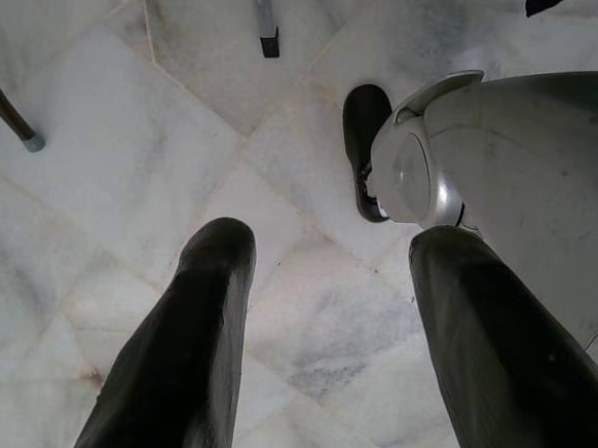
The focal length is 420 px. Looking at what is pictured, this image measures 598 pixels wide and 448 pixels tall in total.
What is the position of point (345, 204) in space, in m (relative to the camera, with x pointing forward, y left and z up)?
(0.625, -0.069, 0.029)

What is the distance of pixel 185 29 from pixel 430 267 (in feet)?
1.932

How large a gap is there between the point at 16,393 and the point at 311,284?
0.573 meters

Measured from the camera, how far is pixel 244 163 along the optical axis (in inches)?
24.36

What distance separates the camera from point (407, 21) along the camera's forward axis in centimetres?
56.0

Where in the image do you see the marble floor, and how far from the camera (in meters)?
(105,164), 0.630 meters

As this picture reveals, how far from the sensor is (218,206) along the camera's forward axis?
0.637 meters

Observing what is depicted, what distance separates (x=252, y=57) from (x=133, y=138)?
21.1cm

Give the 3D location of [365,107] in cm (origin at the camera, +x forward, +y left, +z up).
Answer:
(57.1, -9.0, 15.9)

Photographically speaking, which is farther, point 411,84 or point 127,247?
point 127,247

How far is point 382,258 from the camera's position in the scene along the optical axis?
642mm

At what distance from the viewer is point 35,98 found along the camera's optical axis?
610 mm

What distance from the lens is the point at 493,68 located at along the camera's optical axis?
1.870ft

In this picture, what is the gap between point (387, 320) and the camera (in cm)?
66.7

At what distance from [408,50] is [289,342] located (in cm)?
47.6

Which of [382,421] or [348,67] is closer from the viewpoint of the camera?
[348,67]

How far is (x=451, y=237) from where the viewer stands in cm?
9.4

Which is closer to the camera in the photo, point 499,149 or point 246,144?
point 499,149
